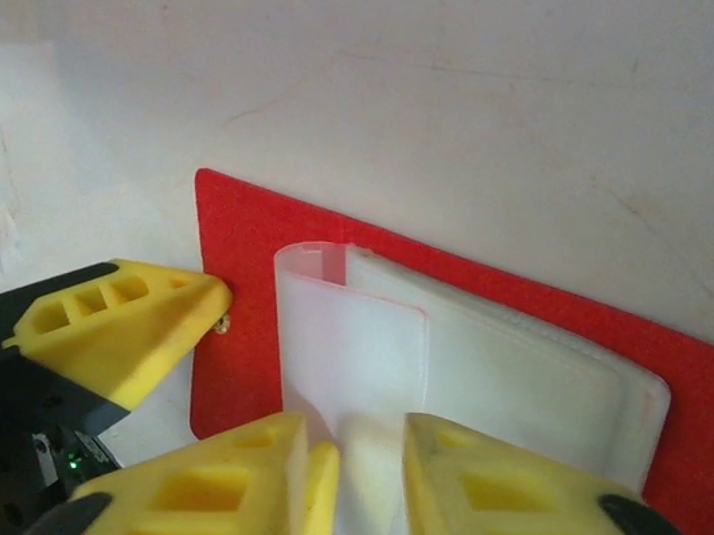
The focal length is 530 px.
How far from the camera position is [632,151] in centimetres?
8.5

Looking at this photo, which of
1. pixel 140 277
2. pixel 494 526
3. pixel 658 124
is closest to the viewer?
pixel 494 526

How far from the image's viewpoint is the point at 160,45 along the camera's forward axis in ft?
0.563

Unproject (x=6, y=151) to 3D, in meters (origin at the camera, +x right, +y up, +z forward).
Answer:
(-0.228, 0.076, 0.334)

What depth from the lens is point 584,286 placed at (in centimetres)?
9.7

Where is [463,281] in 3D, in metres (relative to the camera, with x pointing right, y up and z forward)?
(0.023, -0.003, 0.114)

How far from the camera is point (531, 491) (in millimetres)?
73

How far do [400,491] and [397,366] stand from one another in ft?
0.133

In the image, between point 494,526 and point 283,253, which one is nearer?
point 494,526

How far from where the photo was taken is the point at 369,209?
0.128 metres

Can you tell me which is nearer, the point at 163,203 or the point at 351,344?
the point at 351,344

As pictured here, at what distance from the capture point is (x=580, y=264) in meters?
0.096

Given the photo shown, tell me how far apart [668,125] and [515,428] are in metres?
0.067

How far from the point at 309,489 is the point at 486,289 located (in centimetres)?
6.6

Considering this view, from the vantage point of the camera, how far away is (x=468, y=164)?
0.106 metres

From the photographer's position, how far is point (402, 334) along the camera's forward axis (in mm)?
125

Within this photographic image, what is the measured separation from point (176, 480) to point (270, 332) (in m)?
0.102
